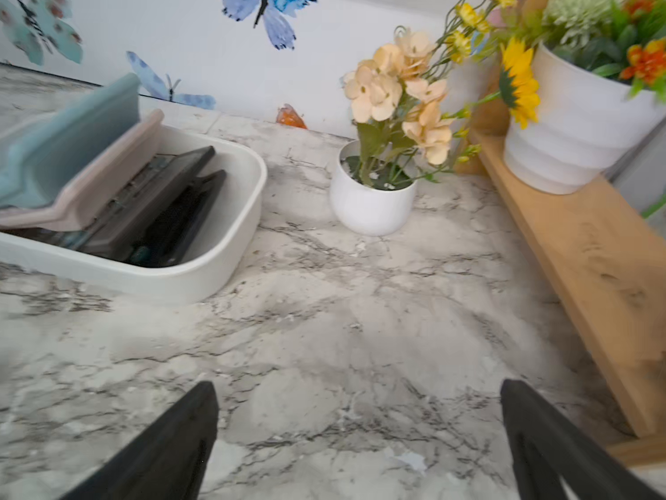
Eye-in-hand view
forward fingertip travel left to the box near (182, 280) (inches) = 5
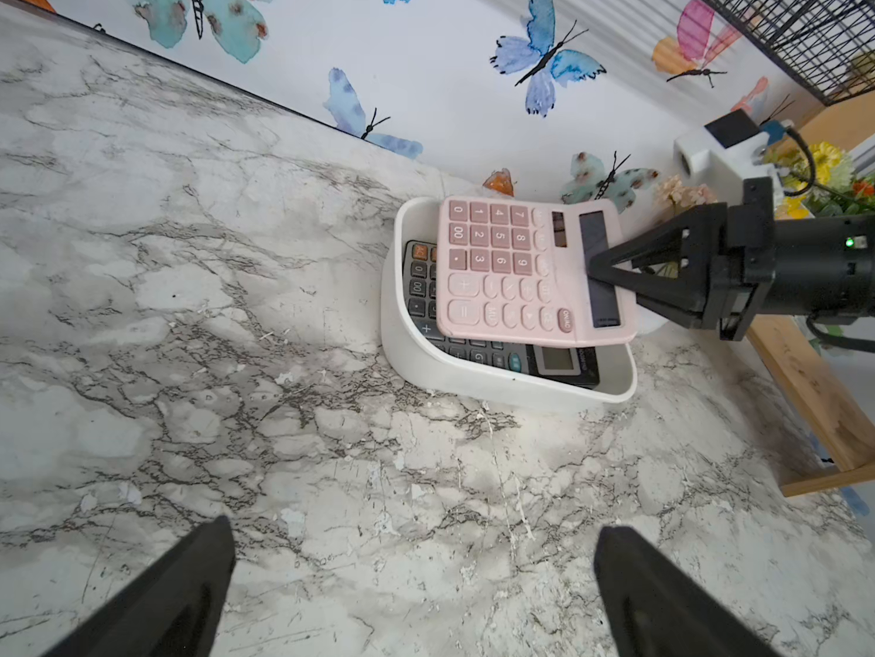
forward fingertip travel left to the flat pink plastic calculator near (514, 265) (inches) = 8
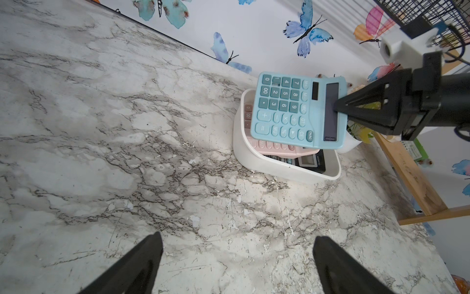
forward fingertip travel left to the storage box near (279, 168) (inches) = 7
